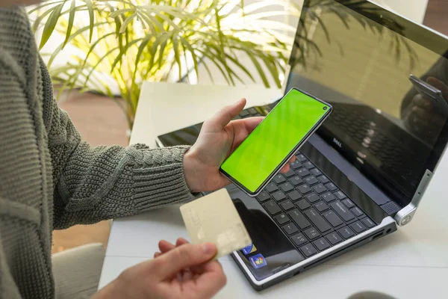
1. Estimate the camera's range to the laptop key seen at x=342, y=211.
About 0.808 meters.
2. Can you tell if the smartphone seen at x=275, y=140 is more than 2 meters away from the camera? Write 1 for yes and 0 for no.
0
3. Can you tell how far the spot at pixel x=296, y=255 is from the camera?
Roughly 0.758 meters.
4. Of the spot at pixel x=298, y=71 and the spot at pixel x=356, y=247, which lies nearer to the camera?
The closer one is the spot at pixel x=356, y=247.
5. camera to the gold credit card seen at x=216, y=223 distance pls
0.723 meters or so.
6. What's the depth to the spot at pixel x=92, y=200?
The camera is 0.826 meters from the spot at pixel x=92, y=200.
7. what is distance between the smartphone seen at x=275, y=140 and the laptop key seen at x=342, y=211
Close to 0.119 meters.
